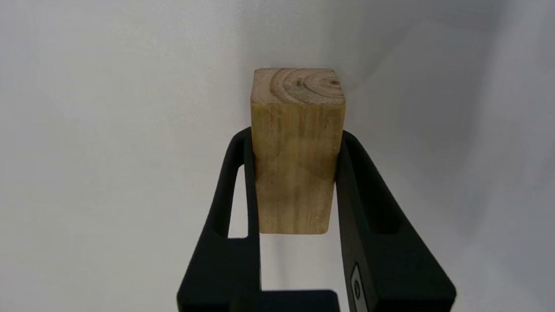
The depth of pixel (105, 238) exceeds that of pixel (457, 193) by 2.4 inches.
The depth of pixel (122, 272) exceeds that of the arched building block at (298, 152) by 4.7 inches.
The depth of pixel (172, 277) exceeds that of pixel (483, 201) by 2.8 inches.
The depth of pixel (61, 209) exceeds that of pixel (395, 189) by 1.9 inches.
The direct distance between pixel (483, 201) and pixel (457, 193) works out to 0.5 inches.
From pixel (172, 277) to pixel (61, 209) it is 3.3 inches.
